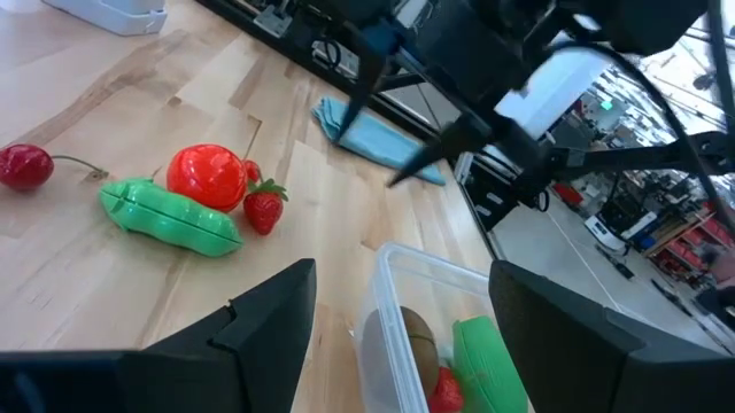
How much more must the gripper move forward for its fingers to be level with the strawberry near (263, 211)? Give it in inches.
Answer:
Roughly 7 in ahead of the tips.
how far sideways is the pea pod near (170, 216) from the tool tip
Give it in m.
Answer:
0.14 m to the left, approximately.
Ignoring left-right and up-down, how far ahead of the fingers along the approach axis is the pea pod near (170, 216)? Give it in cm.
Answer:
Around 12 cm forward.
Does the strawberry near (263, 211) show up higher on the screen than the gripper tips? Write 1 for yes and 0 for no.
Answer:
1.
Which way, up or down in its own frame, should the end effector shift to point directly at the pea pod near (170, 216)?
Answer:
In the gripper's own frame, the vertical direction toward the pea pod near (170, 216) is down.
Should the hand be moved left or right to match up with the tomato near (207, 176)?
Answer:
From what I can see, left.
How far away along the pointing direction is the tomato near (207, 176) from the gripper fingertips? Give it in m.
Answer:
About 0.16 m, forward only.
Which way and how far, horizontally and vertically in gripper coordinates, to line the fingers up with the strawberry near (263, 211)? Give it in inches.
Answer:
It's 4 in to the left and 2 in down in the gripper's frame.
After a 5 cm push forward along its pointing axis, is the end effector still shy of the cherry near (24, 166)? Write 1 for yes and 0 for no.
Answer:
1
